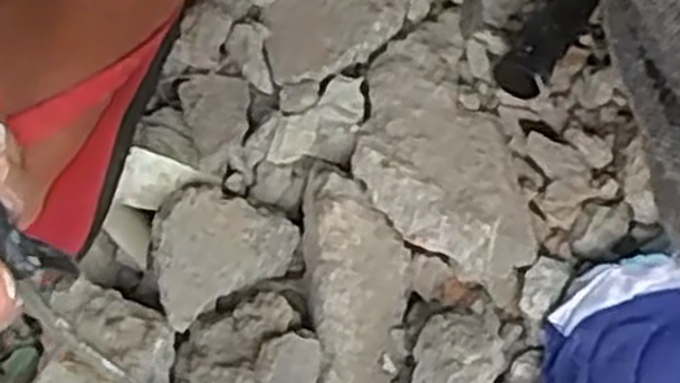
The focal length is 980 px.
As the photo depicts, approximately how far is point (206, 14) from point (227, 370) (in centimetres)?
18.9

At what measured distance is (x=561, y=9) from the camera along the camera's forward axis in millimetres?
509

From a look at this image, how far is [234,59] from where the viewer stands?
0.537 metres

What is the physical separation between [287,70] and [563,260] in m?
0.169

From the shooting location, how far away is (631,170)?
1.585 feet

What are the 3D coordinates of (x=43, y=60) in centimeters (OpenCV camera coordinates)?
(-14.4, -6.4, 46.4)

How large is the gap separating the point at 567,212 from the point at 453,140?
2.49 inches

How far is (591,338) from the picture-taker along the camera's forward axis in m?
0.467

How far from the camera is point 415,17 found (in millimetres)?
530

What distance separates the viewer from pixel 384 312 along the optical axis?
19.02 inches

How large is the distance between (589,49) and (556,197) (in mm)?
80

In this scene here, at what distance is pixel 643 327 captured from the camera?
468 millimetres

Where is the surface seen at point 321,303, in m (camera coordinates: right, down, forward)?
(-0.010, 0.054, 0.474)

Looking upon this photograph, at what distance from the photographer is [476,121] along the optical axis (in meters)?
0.497

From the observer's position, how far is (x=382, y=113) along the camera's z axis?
1.642ft

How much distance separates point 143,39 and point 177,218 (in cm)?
9.3

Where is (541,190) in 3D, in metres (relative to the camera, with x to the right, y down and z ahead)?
(0.096, 0.000, 0.491)

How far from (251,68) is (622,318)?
222 mm
